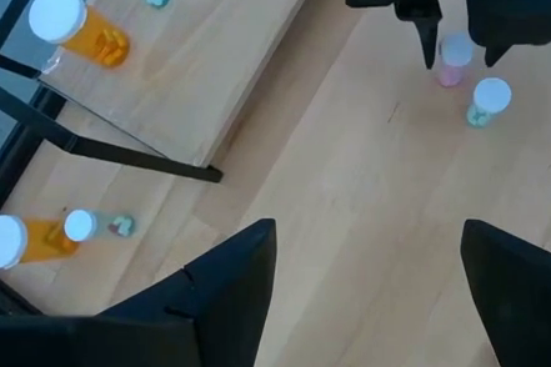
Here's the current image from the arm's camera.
Q1. Do the fingers need to come up or go down in the wrist cam's view to aim at the pink bottle at (456, 49)?
A1. The answer is up.

Q2. Along the tool's pointing axis, how far past the tip is the pink bottle at (456, 49), in mm?
A2. Roughly 224 millimetres.

Q3. tool tip to the white cap at (4, 231), distance please
Measure in mm.
A3. 376 millimetres away.

